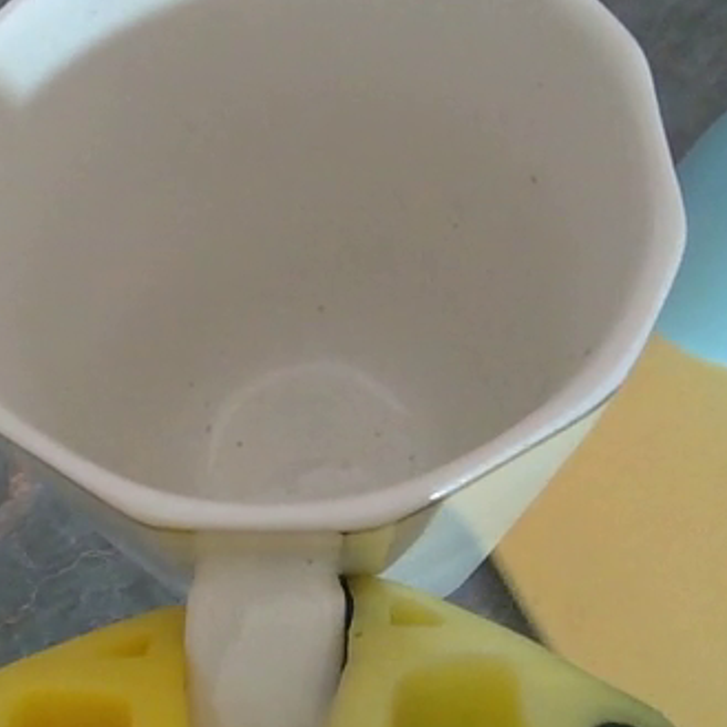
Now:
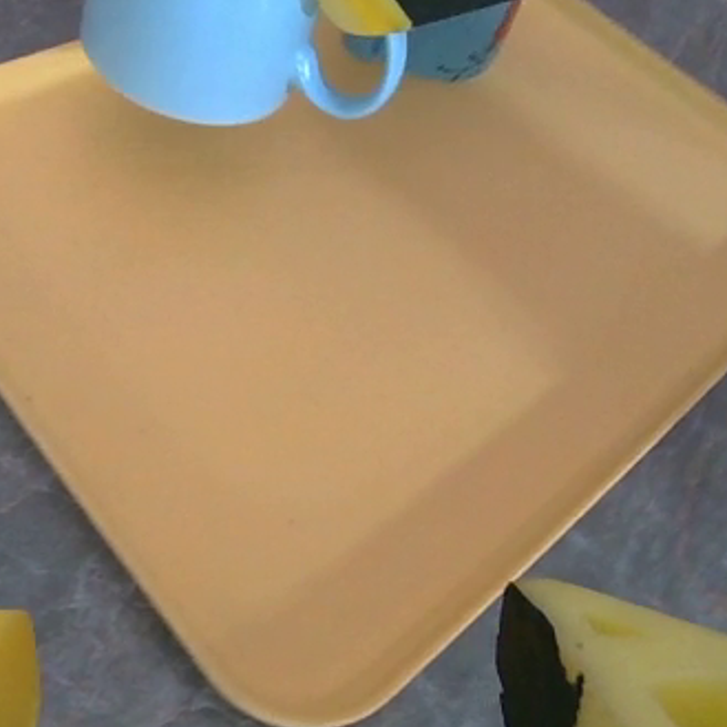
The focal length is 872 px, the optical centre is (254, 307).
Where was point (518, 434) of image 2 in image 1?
out of view
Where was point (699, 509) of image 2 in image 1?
out of view
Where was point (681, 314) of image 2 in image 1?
out of view
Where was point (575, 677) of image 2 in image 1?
on the gripper
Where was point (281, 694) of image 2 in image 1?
out of view
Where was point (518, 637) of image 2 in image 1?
on the gripper
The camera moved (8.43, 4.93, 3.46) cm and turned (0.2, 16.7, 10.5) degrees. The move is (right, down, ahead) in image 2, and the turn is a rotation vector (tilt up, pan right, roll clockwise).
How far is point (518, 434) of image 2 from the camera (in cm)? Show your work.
In image 1: out of view, so can't triangulate
Depth ≈ 30.4 cm
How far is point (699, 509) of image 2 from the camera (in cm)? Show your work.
In image 1: out of view, so can't triangulate
Depth ≈ 30.3 cm
